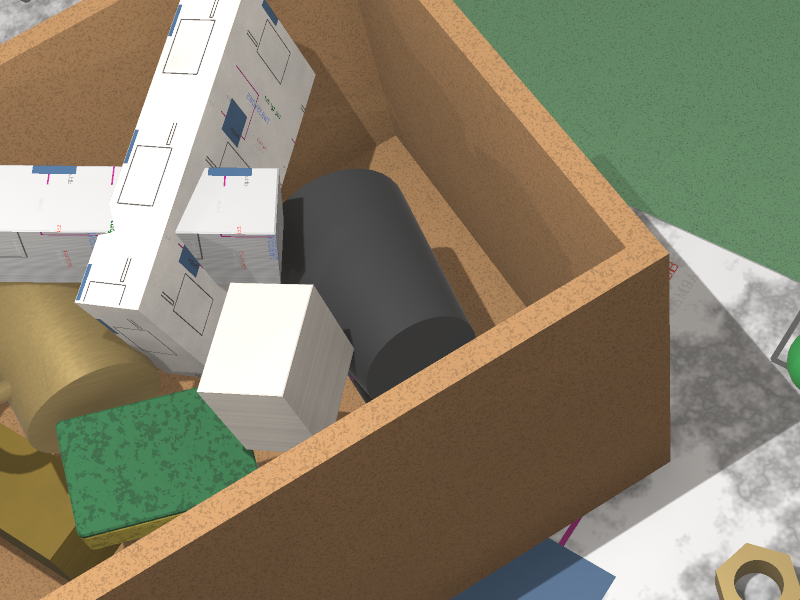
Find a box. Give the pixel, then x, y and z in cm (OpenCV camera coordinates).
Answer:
[185, 128], at (-10.3, -8.2, 66.9)

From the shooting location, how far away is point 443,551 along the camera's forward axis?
0.702 meters

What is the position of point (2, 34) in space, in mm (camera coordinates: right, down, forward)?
(-293, -196, 1029)

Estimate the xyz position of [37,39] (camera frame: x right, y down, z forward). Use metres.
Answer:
(-0.185, -0.133, 0.713)

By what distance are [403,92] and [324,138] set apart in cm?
7.8

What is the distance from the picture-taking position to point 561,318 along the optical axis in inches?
22.89

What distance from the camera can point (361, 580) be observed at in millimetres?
676

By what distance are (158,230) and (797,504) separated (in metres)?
0.370

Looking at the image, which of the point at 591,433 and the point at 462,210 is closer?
the point at 591,433

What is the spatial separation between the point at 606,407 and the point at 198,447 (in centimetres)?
19.9

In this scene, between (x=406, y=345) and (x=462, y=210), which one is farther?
(x=462, y=210)

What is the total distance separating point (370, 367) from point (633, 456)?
16.3 centimetres

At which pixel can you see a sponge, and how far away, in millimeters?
(146, 465), 675 millimeters

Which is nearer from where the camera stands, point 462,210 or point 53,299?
point 53,299

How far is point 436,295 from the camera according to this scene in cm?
68.0

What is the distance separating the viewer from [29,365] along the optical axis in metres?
0.682

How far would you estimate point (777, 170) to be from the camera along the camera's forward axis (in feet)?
6.405

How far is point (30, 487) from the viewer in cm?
77.0

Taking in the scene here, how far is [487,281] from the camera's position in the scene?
85.0 cm
